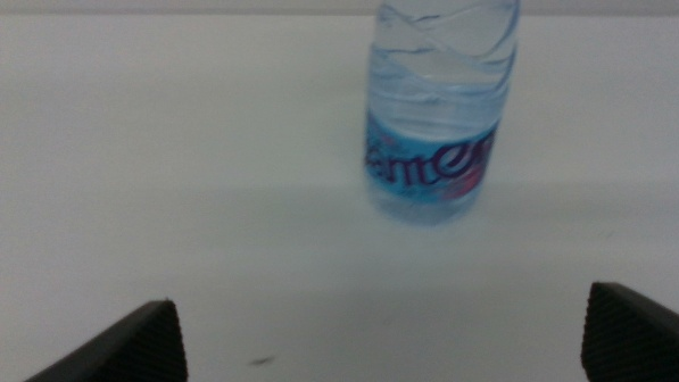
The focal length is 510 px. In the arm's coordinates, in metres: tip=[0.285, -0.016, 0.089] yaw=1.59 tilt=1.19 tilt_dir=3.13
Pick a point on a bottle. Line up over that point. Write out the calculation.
Bottle: pixel (413, 130)
Going straight down, the gripper lands: below the image
Error right in the image ≈ 0.017 m
Error up in the image ≈ 0.124 m
Image right, in the arm's axes = (cos(yaw), sin(yaw)) = (cos(1.59), sin(1.59)) = (-0.019, 1.000)
Image up, in the arm's axes = (-sin(yaw), cos(yaw)) = (-1.000, -0.019)
Move = error right × image right + error up × image up = 0.017 × (-0.019, 1.000) + 0.124 × (-1.000, -0.019) = (-0.124, 0.015) m
Target = tip + move = (0.285, -0.016) + (-0.124, 0.015) = (0.161, -0.001) m
Length of the move = √((-0.124)² + 0.015²) = 0.125 m
Lined up before the move (within 0.02 m)? 0.125 ≥ 0.02, so no
